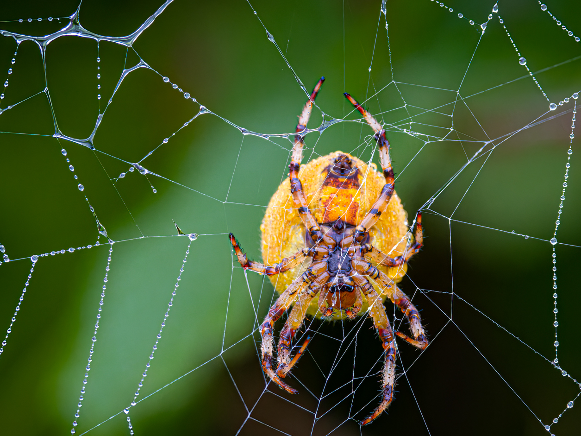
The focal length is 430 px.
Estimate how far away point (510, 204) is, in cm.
5.1
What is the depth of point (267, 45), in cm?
4.4
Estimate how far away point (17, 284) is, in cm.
3.9
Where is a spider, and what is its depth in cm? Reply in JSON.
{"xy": [335, 252], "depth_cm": 4.3}
